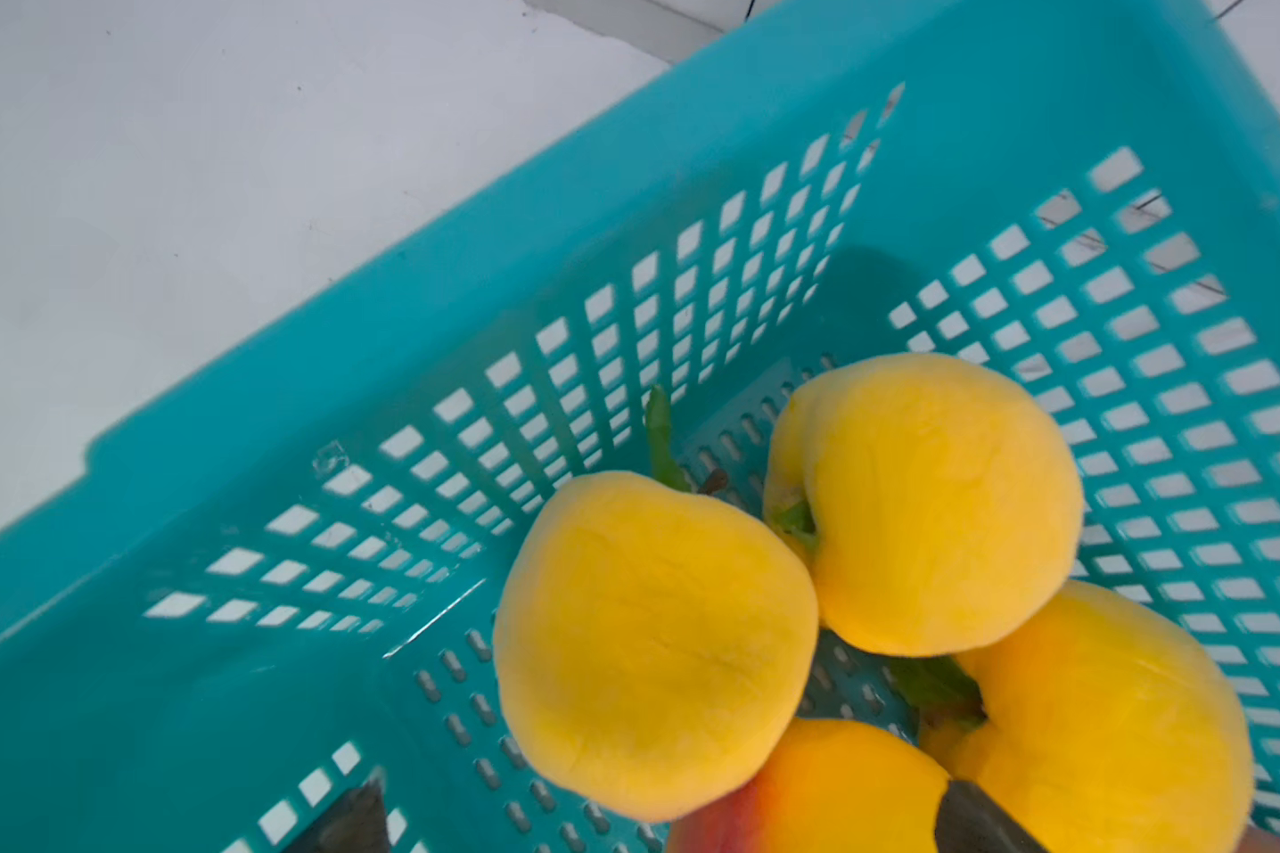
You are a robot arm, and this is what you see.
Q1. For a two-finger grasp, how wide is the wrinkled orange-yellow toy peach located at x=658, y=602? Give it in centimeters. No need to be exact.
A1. 6 cm.

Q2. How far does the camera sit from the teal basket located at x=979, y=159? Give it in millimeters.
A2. 143 mm.

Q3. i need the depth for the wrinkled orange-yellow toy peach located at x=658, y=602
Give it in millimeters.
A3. 117 mm.

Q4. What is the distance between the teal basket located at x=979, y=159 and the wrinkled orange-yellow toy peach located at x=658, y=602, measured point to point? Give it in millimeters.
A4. 124 mm.

